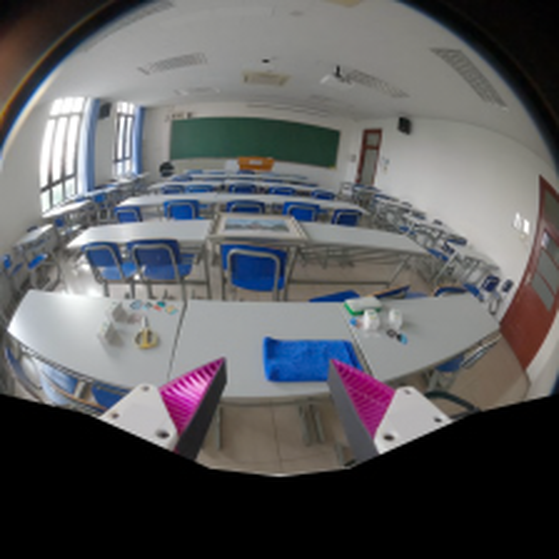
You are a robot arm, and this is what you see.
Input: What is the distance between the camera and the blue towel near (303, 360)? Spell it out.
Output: Sixty-two centimetres
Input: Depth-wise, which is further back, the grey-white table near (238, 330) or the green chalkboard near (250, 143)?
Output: The green chalkboard
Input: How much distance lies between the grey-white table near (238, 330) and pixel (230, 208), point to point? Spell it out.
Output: One hundred fifty-four centimetres
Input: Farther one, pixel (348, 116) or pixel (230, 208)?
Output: Pixel (348, 116)
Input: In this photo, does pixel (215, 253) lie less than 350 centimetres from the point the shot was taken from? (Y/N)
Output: Y
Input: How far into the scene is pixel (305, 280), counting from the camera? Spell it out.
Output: Two hundred seventeen centimetres
